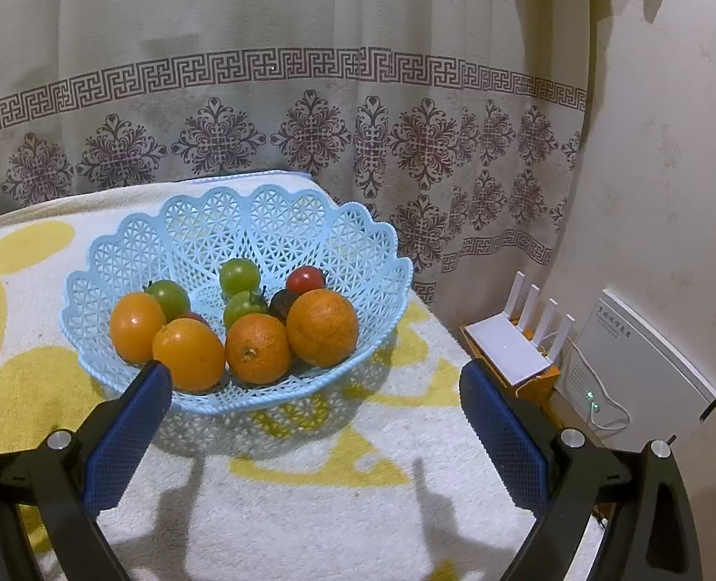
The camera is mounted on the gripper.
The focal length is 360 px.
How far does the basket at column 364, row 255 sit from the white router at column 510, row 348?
Roughly 76.0 cm in a straight line.

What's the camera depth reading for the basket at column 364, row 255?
Roughly 25.4 cm from the viewpoint.

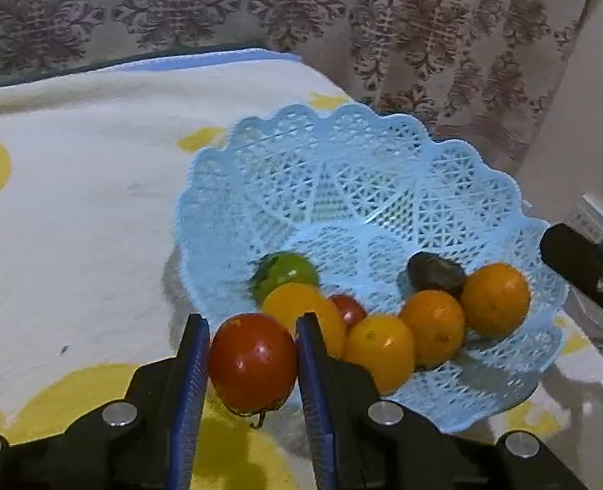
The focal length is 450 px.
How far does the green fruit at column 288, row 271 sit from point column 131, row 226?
Roughly 10.8 cm in a straight line.

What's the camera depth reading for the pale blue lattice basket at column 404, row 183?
Roughly 30.6 cm from the viewpoint.

